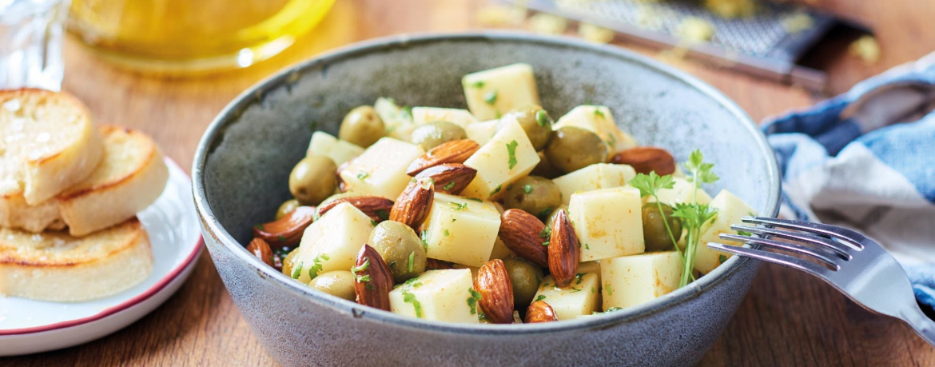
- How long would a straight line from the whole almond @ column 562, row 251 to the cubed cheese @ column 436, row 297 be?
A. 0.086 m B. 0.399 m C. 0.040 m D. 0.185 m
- C. 0.040 m
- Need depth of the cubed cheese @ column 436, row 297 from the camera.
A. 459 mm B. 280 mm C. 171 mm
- B. 280 mm
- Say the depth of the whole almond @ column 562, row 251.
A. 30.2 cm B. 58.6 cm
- A. 30.2 cm
